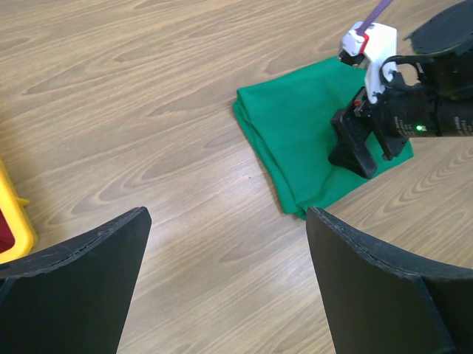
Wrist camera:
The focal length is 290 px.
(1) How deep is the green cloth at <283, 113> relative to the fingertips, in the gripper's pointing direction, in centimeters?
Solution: 27.3cm
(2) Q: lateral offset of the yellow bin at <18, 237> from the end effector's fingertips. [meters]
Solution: left: 0.211m
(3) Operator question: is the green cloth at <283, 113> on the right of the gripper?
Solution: yes
